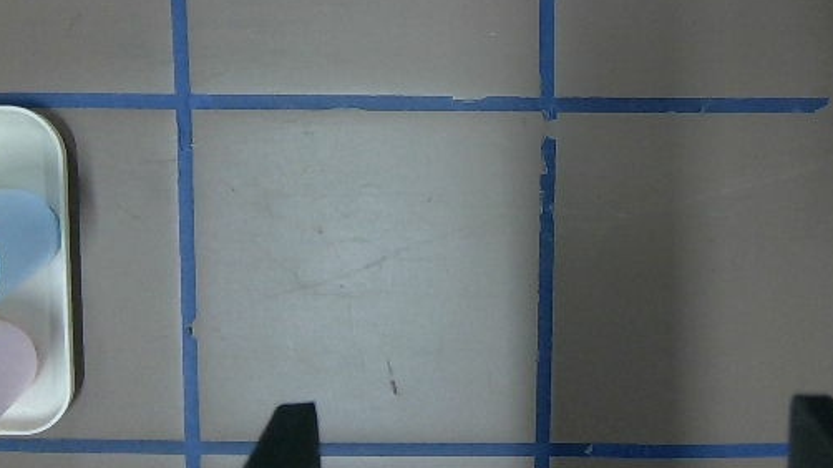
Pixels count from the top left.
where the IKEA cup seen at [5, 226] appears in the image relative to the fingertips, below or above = above
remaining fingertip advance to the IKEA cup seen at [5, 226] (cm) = 28.7
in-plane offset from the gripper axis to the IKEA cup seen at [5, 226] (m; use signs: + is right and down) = -0.300, 0.027
